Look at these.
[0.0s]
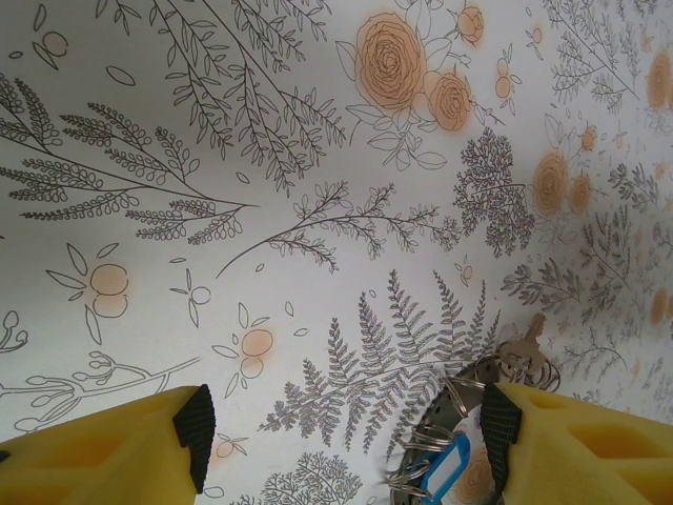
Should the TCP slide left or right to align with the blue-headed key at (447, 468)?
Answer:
Easy: right.
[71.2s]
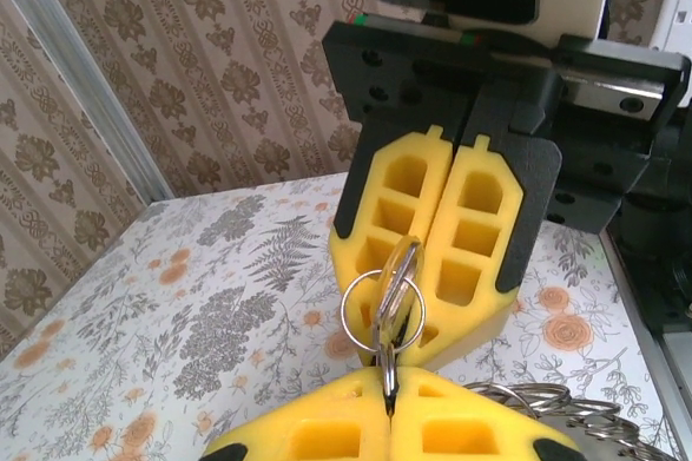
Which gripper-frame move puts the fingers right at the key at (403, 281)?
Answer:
Estimate: 3 millimetres to the right, 11 millimetres up and 24 millimetres forward.
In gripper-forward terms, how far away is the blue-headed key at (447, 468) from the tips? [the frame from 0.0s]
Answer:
90 millimetres more.
